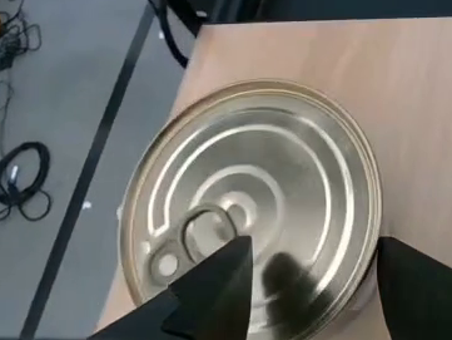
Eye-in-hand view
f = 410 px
What's the distance between the gripper's fingertips and the silver-lidded tin at (x=258, y=164), in mm? A rough figure will do. Leave out the unit.
=> 32
